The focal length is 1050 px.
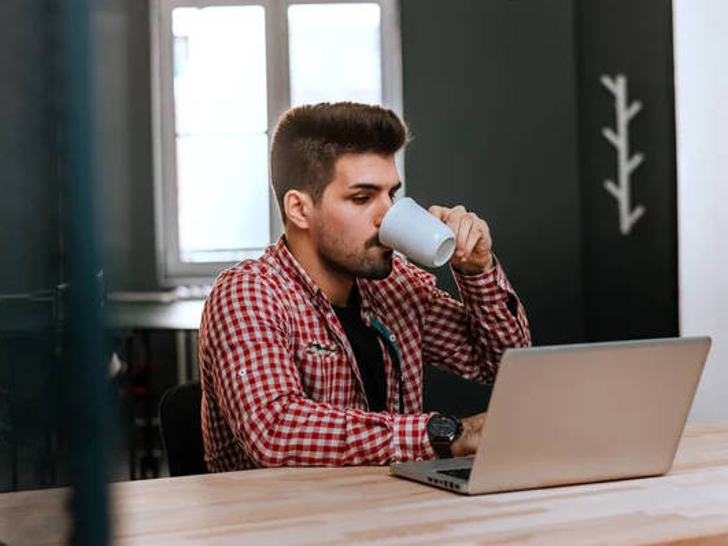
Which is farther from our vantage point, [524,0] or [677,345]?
[524,0]

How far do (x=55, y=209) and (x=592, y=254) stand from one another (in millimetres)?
3614

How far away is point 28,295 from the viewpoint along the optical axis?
292 mm

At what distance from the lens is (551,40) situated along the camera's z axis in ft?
12.1

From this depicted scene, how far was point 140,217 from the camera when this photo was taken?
0.27m

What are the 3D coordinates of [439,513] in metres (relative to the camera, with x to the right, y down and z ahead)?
(0.07, 0.23, 1.00)

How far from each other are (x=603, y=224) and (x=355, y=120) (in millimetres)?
2054

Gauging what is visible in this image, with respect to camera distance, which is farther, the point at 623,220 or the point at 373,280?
the point at 623,220

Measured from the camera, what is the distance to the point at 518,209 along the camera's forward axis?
3744 mm

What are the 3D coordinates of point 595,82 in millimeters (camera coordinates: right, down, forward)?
(809, -663, 3678)

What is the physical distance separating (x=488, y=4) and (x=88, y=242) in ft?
11.6

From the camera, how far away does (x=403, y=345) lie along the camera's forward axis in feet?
6.50

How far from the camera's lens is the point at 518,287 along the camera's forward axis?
3762 mm

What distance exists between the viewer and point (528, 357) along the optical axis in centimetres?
103

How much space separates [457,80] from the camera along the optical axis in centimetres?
366

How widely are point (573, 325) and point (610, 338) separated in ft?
0.46

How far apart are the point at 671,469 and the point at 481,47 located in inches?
104

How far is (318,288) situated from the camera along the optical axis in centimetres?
176

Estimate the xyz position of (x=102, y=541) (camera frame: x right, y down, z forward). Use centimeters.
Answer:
(-7, 7, 28)

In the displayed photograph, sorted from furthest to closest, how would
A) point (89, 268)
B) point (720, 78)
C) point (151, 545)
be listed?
point (720, 78)
point (151, 545)
point (89, 268)

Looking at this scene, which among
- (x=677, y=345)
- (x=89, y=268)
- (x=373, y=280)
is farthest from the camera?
(x=373, y=280)

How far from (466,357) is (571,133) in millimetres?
1839

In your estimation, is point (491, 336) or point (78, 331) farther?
point (491, 336)
